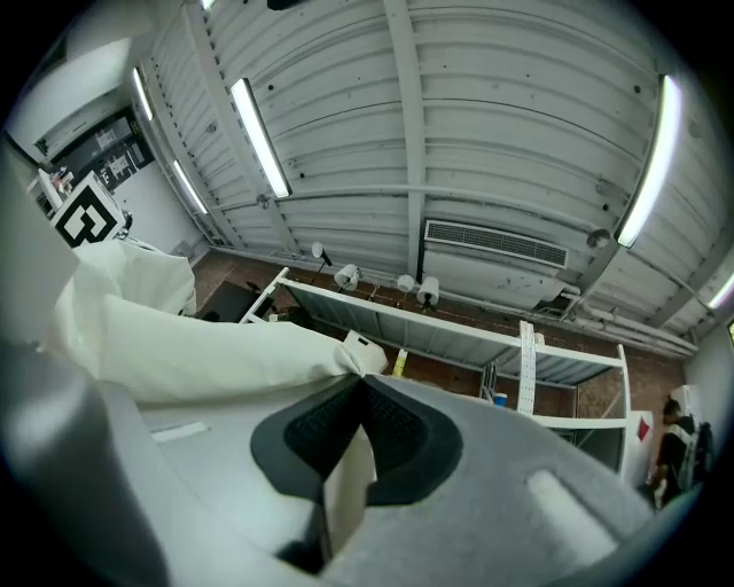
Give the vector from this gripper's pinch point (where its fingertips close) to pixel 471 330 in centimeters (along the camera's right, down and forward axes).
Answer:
(63.0, 18.1, 77.7)

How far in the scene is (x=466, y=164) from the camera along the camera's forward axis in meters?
1.027

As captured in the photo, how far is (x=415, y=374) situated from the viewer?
136.4 cm

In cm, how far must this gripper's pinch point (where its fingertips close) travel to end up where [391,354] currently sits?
152.3

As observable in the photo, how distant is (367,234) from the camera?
201.4 centimetres

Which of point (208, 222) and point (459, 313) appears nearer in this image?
point (459, 313)

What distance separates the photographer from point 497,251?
115.1 cm

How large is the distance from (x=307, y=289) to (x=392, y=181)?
119.8cm

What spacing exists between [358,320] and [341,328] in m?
0.377

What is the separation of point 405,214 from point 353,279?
869 millimetres

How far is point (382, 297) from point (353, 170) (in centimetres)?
137.1

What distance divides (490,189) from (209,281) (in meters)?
4.691

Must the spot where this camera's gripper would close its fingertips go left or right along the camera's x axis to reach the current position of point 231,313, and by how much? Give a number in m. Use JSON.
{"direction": "left", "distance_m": 1.420}

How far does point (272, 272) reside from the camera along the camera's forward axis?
265.6 centimetres

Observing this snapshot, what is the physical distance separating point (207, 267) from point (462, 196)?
5.154m

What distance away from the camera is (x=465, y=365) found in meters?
1.270

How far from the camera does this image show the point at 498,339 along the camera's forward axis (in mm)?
811

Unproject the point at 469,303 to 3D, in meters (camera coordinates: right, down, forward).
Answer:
(1.058, 0.133, 1.560)

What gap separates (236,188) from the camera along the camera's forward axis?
7.303 ft

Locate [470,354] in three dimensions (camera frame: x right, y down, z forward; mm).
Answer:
(817, 493, 1146)

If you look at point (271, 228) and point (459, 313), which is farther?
point (271, 228)

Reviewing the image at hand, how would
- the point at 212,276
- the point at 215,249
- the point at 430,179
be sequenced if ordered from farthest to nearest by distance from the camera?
1. the point at 215,249
2. the point at 212,276
3. the point at 430,179

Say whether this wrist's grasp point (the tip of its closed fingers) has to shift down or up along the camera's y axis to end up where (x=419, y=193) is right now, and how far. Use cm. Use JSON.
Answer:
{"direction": "up", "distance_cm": 80.1}

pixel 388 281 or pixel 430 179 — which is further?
pixel 388 281

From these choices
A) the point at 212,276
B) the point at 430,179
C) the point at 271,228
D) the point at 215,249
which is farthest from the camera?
the point at 215,249

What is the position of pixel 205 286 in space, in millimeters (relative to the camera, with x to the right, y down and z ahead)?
(-3262, -80, 2875)

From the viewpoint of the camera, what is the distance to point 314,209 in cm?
203.2
